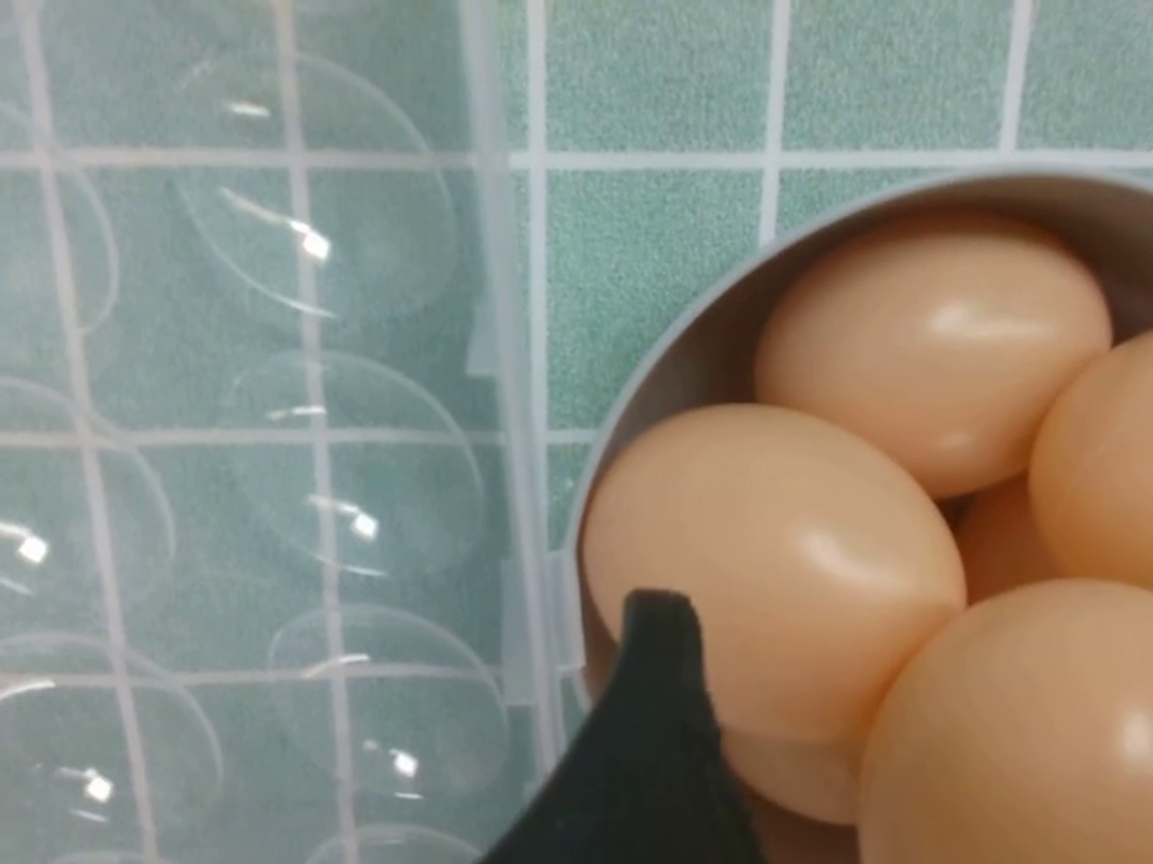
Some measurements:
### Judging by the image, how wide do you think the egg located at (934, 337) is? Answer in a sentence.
The width of the egg located at (934, 337) is 3.9 cm.

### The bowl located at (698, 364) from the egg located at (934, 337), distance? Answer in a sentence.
Taking depth into account, the bowl located at (698, 364) and the egg located at (934, 337) are 4.1 cm apart.

